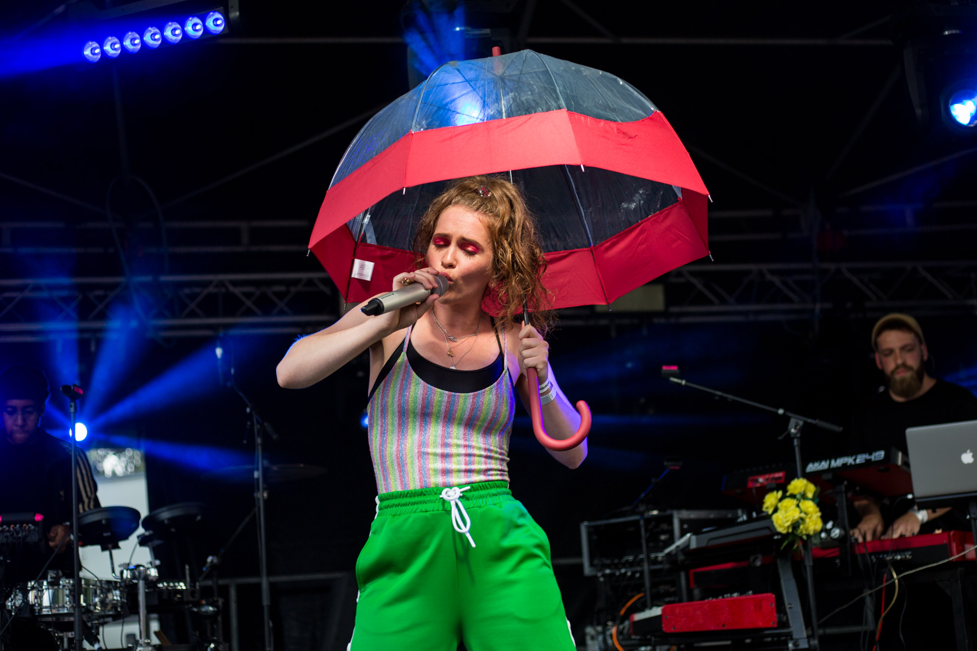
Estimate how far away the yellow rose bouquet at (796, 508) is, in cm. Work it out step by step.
Edges: (792, 479), (817, 533)
Real size ~ 27.8 cm
Size in the image = sqrt((817 - 792)**2 + (533 - 479)**2) = 60 px
Focal length ~ 940 px
Distance from the camera = focal length * real size / size in the image = 940 * 27.8 / 60 = 435.5 cm
